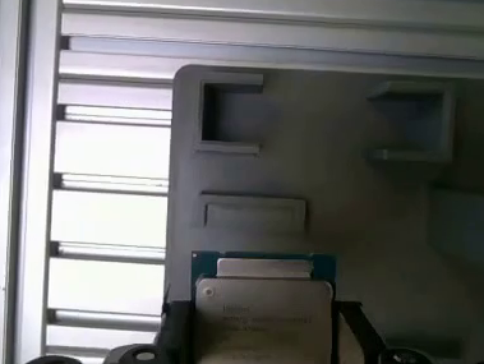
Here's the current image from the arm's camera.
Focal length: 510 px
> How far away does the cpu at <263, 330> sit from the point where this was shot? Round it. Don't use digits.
sixteen centimetres
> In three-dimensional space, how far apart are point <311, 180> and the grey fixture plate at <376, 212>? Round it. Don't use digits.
four centimetres
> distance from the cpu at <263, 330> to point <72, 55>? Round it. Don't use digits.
twenty centimetres
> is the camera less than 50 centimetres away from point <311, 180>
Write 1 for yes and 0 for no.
1
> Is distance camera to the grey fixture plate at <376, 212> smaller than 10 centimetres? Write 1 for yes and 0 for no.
0
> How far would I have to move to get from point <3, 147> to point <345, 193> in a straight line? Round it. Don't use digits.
twenty centimetres
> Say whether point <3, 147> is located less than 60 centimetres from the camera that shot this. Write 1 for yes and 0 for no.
1
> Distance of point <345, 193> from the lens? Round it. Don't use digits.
twenty-eight centimetres
